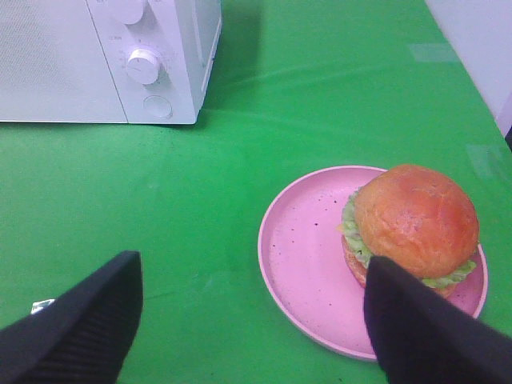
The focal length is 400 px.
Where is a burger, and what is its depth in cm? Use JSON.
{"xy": [415, 218], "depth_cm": 30.0}
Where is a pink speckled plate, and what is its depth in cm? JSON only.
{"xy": [308, 244], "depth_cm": 41.5}
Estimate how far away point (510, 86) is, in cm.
52.4
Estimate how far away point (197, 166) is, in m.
0.503
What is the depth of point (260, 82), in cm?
62.3
